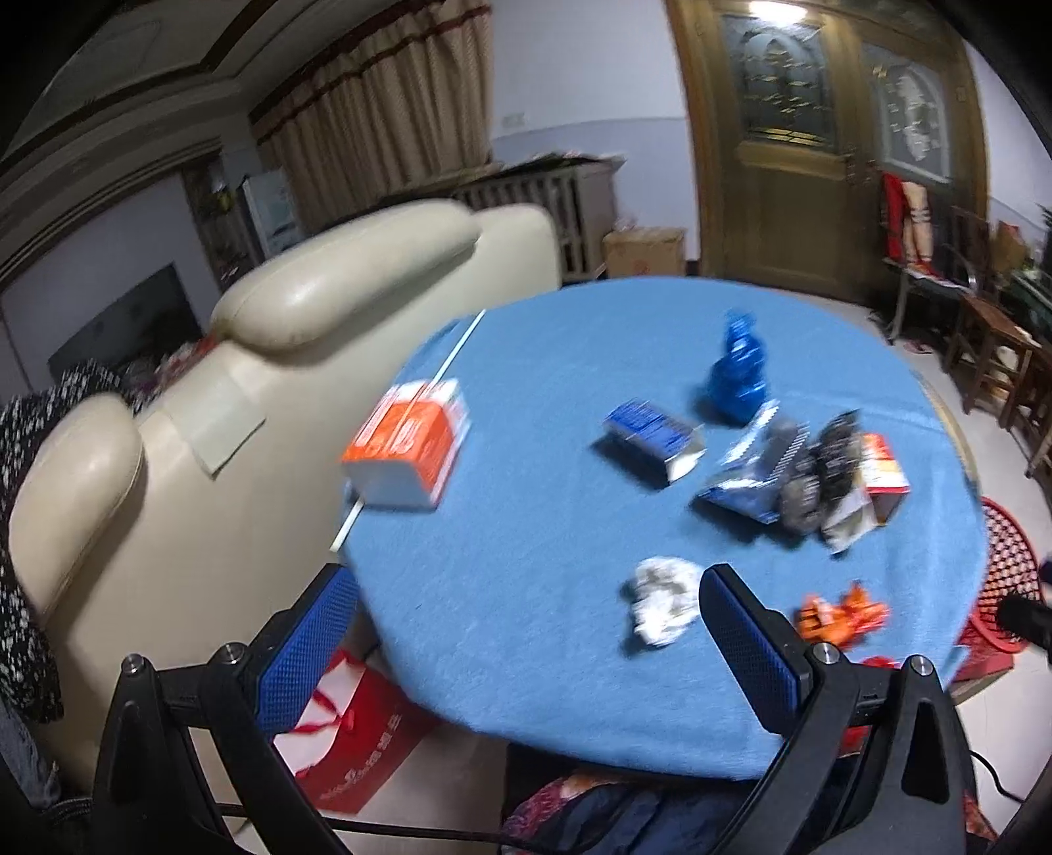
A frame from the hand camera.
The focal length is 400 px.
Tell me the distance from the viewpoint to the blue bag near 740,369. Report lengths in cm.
Relative to the camera, the blue bag near 740,369 sits at a depth of 36.4 centimeters.
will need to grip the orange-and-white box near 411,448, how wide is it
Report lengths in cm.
The orange-and-white box near 411,448 is approximately 10.1 centimeters in width.
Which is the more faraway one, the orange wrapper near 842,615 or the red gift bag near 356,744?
Of the orange wrapper near 842,615 and the red gift bag near 356,744, the one with the larger depth is the red gift bag.
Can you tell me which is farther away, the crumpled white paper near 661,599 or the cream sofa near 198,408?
Of the crumpled white paper near 661,599 and the cream sofa near 198,408, the more distant from the viewpoint is the cream sofa.
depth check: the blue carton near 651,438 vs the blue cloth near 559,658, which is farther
When the blue carton near 651,438 and the blue cloth near 559,658 are compared by camera distance, the farther is the blue carton.
